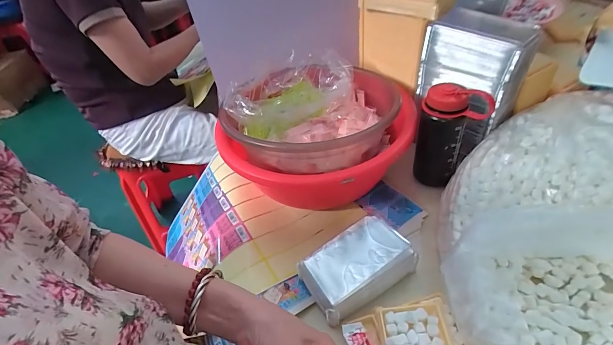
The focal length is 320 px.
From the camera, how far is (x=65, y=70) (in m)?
0.80

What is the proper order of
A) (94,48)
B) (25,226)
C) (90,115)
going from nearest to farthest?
1. (25,226)
2. (94,48)
3. (90,115)

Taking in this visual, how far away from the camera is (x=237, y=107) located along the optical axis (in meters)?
0.50

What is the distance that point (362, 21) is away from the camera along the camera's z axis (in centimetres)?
59.8

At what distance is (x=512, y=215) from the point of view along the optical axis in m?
0.37

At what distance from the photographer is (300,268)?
1.367 feet

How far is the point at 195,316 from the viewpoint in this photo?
1.003 ft

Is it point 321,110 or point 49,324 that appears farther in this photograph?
point 321,110

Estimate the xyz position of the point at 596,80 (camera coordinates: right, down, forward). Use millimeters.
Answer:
(397, -126, 437)

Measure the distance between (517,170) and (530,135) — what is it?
70mm

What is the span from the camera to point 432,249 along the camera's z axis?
1.479 feet

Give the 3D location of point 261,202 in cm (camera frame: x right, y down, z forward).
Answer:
(-7.7, 5.1, 54.7)

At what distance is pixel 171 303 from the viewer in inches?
12.44

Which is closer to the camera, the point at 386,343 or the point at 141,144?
the point at 386,343

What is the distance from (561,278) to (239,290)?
0.38 meters

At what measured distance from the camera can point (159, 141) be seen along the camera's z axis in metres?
0.93

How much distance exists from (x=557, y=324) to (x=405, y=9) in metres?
0.48

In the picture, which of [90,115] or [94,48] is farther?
[90,115]

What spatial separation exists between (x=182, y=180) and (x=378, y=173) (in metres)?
1.21

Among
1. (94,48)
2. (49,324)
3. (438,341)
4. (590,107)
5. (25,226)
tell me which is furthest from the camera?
(94,48)

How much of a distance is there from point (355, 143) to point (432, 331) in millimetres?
238

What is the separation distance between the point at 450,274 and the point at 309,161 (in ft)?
0.73

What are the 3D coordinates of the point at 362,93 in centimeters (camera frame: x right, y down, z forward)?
(10.4, -14.5, 59.0)
